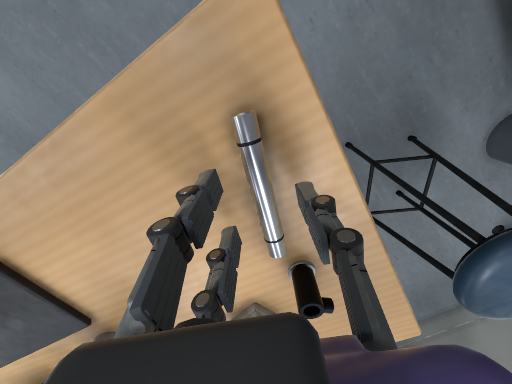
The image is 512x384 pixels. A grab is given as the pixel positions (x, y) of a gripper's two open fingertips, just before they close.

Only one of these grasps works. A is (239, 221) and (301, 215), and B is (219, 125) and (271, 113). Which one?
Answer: A

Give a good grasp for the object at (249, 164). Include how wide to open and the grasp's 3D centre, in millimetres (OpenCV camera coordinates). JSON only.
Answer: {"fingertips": [[240, 195], [285, 185]], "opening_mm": 42, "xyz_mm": [6, -2, 189]}

